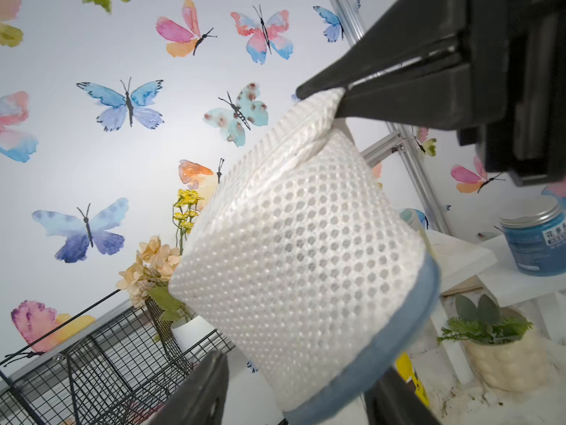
Input: do i go right to grab the blue jar at (x=534, y=219)? Reply YES or NO.
Output: YES.
Input: How far are the pincers' tips from the potted plant at (x=505, y=350)? I need it in centimetres. No need to be exact. Digits only.
Output: 40
Input: How far ahead of your fingertips is the blue jar at (x=534, y=219), counting only the way the gripper faces? I need it in centimetres. No need to be exact. Digits only.
Output: 22
